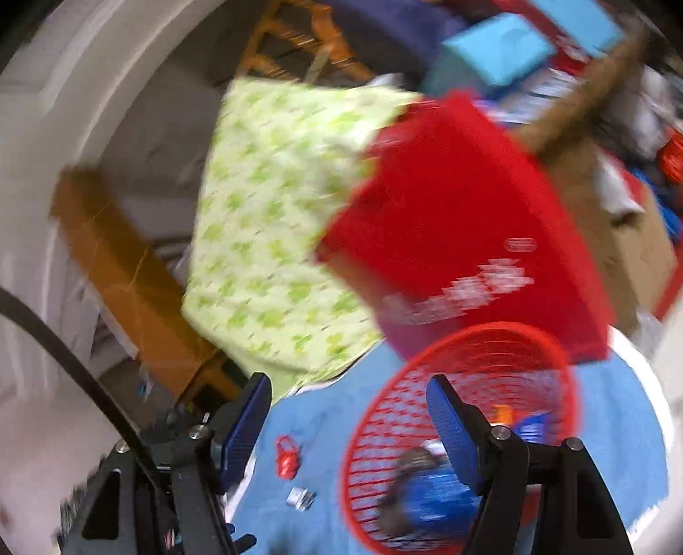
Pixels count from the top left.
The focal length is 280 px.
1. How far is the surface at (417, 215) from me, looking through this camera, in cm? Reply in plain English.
It's about 23.3 centimeters away.
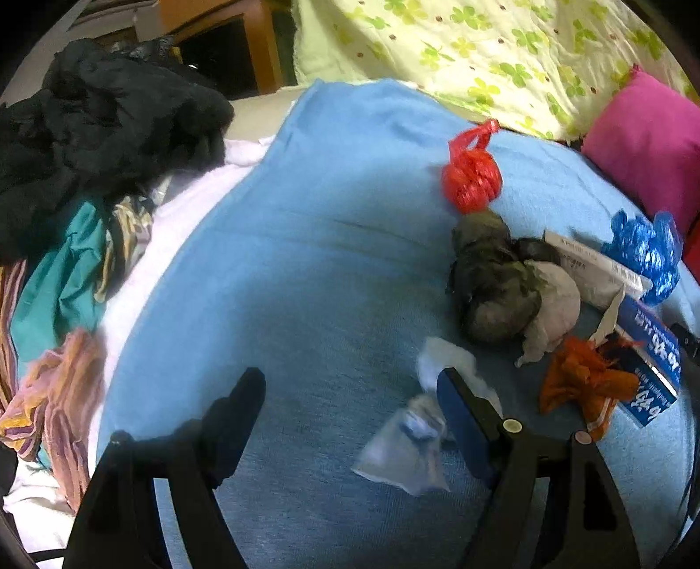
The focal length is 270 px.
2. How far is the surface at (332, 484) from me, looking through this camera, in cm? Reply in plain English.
It's about 11.3 centimeters away.
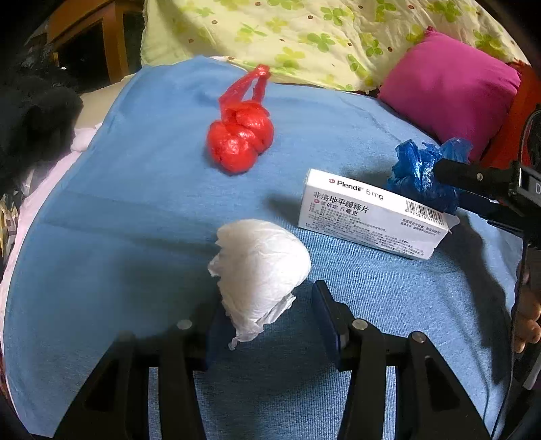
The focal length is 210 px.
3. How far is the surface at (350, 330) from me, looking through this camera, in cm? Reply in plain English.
It's about 7.4 centimeters away.
